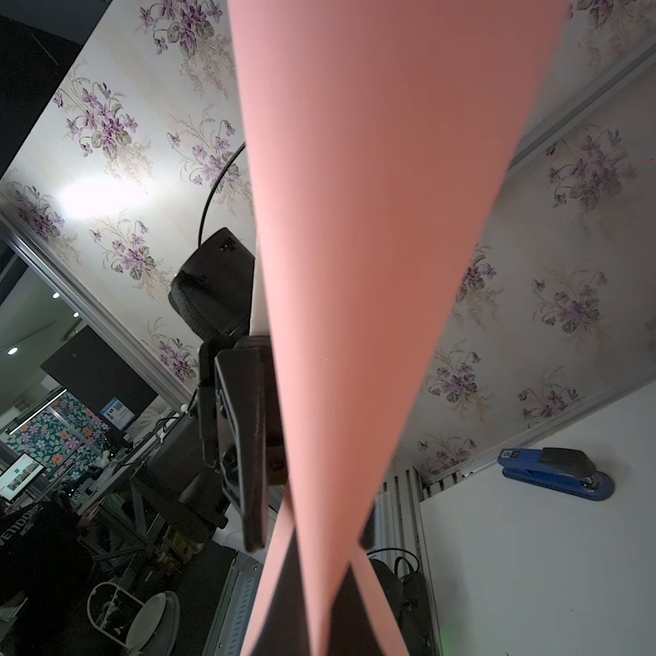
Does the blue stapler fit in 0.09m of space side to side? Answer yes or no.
Yes
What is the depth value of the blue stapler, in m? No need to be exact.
The depth is 0.52m.
